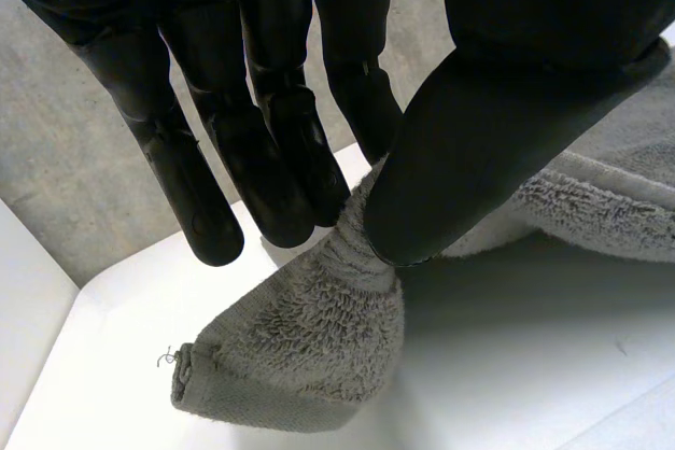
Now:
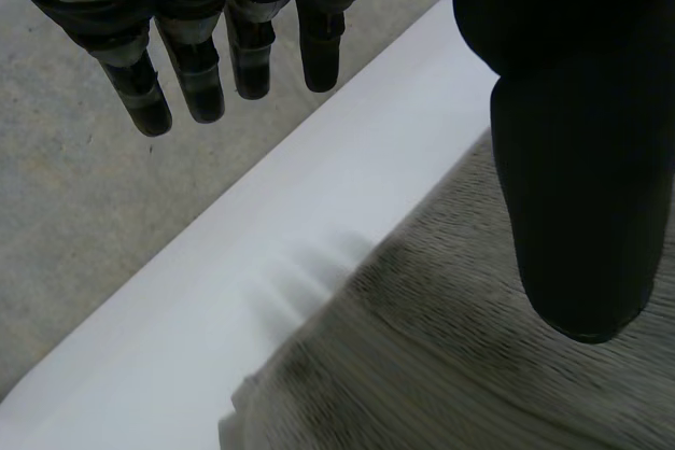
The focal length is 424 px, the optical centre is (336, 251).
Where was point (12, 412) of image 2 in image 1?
[99, 290]
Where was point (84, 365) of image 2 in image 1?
[168, 269]
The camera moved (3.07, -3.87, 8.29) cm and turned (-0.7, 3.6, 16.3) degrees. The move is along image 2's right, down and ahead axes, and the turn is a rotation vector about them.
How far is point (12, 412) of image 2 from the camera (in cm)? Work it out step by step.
In image 1: (99, 290)
Lens distortion: small
With the camera's turn undone = (99, 290) rotated by (0.7, -3.6, -16.3) degrees = (84, 357)
Shift in x = 84 − 12 = 72 px
Pixels from centre = 84 − 336 = -252 px
Depth = (focal length × move right − pixels from centre × move ahead) ÷ shift = (424 × 3.07 − (-252) × 8.29) ÷ 72 = (1301.68 − (-2089.08)) ÷ 72 = 3390.76 ÷ 72 = 47.1 cm
